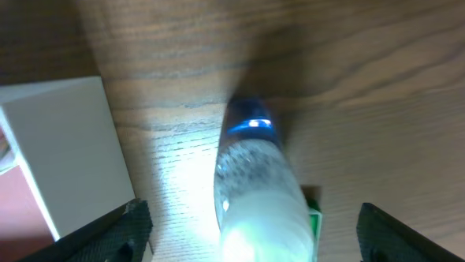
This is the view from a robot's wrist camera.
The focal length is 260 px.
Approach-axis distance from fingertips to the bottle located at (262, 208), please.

0.7 cm.

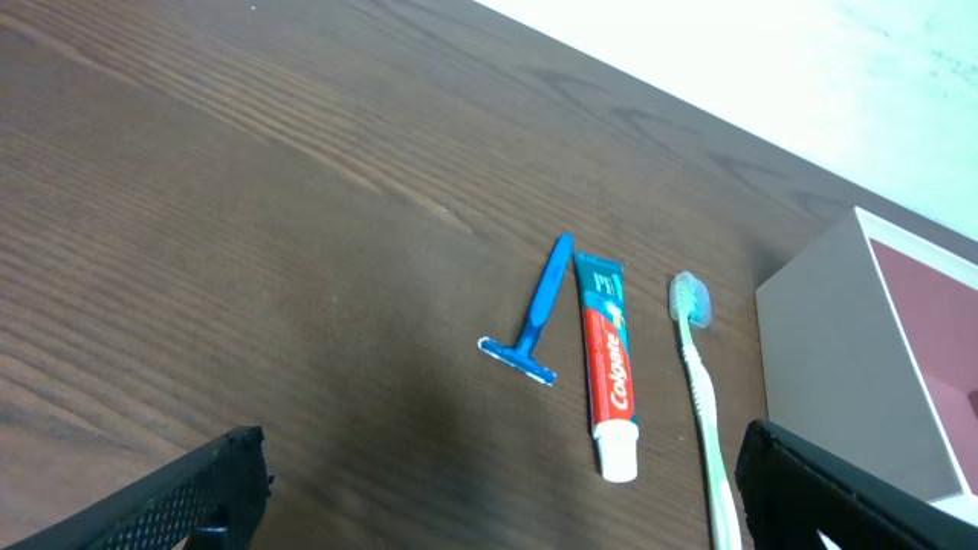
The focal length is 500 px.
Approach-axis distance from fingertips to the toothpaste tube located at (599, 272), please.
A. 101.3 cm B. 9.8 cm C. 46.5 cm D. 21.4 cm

D.

